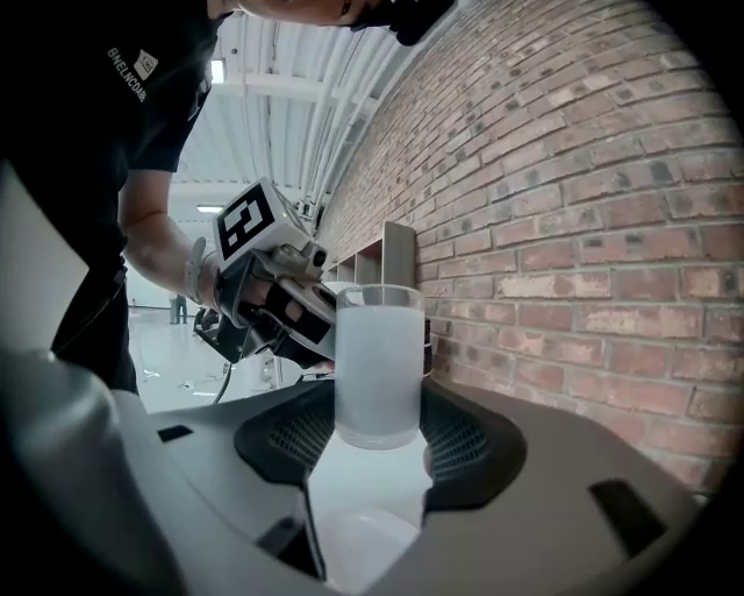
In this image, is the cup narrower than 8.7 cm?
yes
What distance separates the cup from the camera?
roughly 8.2 cm
